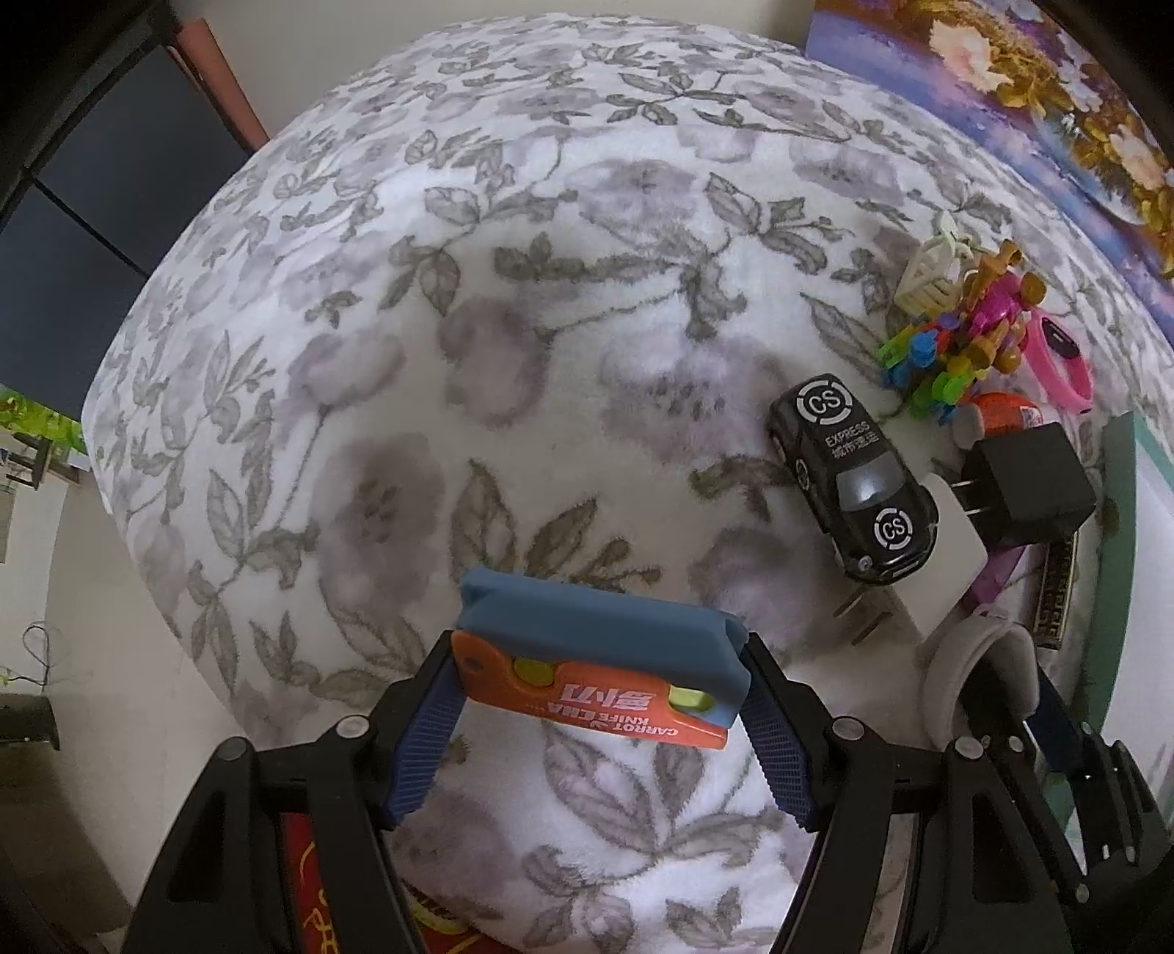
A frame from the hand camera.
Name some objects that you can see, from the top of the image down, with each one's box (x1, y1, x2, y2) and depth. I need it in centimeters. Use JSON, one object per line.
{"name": "black toy car", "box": [768, 374, 938, 585], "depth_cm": 10.4}
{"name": "white power adapter", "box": [837, 473, 988, 644], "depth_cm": 10.9}

